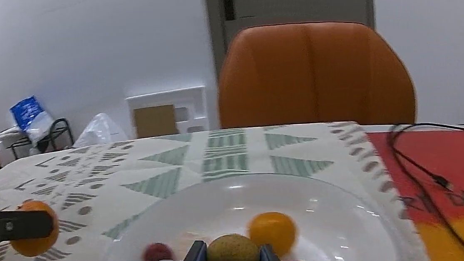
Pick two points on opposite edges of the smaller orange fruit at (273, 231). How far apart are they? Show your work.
True span ≈ 3.7 cm
Opposite edges: (252, 220), (294, 242)
Span in pixels = √((294 − 252)² + (242 − 220)²) = 47 px
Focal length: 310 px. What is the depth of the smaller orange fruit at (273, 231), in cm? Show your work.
Depth = focal length × true span ÷ span in pixels = 310 × 3.7 ÷ 47 = 24.4 cm
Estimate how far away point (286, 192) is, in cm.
27.7
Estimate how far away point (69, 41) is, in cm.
155.3
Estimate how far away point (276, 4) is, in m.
1.434
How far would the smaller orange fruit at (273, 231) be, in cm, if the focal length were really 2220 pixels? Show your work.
Depth = focal length × true span ÷ span in pixels = 2220 × 3.7 ÷ 47 = 174.8 cm
